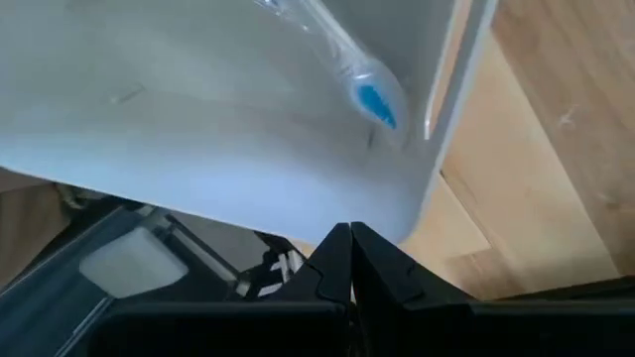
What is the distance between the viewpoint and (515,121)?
0.497 ft

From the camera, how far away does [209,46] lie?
6.88 inches

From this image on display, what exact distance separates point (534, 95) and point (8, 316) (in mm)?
686

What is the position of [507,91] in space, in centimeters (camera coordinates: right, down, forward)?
(8.3, -3.9, 14.5)

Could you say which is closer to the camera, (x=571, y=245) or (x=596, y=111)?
(x=596, y=111)

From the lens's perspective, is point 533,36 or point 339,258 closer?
point 339,258

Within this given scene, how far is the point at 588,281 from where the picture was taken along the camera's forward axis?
0.195 meters

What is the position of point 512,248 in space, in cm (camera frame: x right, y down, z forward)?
(11.6, 4.3, 19.7)

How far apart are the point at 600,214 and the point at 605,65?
0.269ft

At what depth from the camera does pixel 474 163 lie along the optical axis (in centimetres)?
17.0

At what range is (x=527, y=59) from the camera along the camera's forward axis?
13.5 centimetres

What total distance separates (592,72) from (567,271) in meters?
0.125

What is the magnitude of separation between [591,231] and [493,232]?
1.90 inches

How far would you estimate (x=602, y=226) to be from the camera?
0.171m

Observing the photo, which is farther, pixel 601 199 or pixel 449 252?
pixel 449 252

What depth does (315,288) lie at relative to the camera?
6.3 cm

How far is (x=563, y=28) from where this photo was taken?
12.5cm

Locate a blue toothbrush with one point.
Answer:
(369,97)
